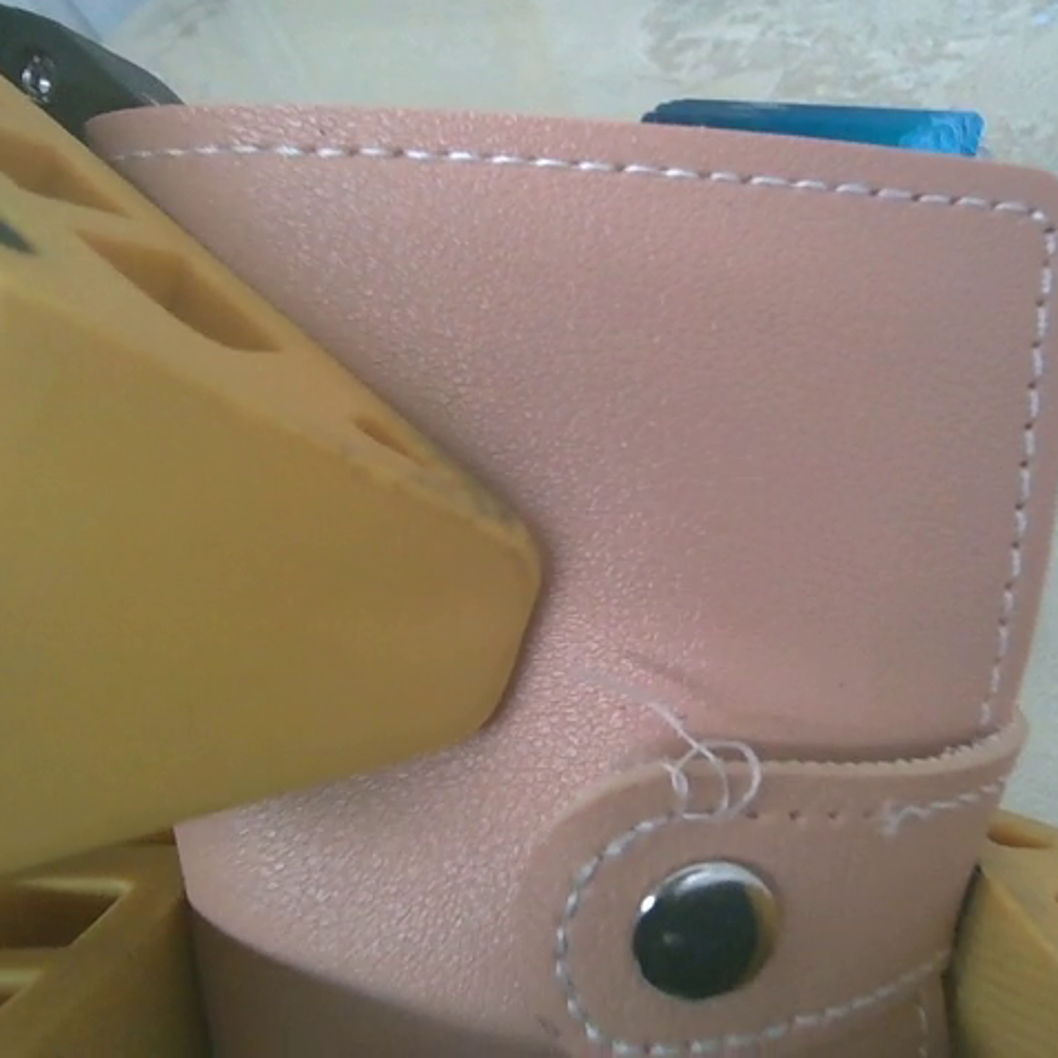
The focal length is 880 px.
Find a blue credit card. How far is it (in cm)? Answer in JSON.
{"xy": [899, 127], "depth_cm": 21.9}
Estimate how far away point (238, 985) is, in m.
0.07
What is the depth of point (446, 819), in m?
0.06
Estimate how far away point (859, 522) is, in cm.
6.2
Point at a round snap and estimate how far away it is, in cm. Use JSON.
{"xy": [706, 926], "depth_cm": 5.9}
